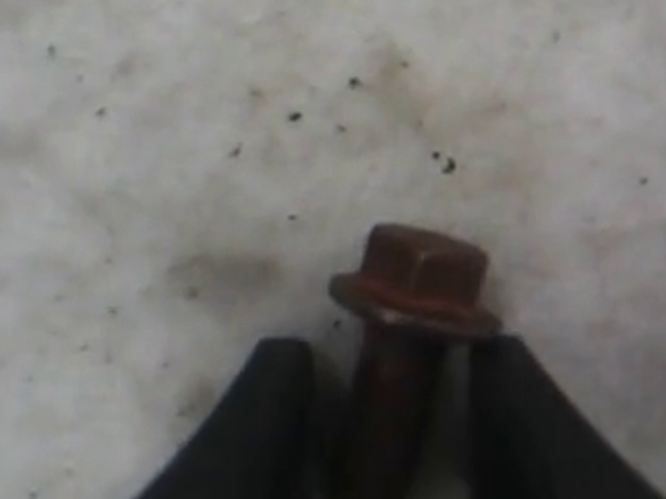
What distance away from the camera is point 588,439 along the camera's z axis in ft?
0.306

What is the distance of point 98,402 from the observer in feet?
0.412

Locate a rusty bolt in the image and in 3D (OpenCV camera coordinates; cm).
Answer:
(412, 280), at (0.9, 0.3, 11.1)

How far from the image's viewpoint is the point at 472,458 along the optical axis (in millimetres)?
116

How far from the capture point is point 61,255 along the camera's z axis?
0.124 m

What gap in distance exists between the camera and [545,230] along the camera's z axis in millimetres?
125

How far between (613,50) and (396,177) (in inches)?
1.24

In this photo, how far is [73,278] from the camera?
124mm

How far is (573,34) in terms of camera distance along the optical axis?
0.403 feet

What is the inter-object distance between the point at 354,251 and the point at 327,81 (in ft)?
0.069

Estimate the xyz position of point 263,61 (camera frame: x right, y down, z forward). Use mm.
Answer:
(-9, -23, 122)

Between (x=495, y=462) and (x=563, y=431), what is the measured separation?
11 millimetres

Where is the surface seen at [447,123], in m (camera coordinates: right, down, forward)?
(0.014, -0.015, 0.124)

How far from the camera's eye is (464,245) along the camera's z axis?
119 mm

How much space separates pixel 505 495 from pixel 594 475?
0.043 feet
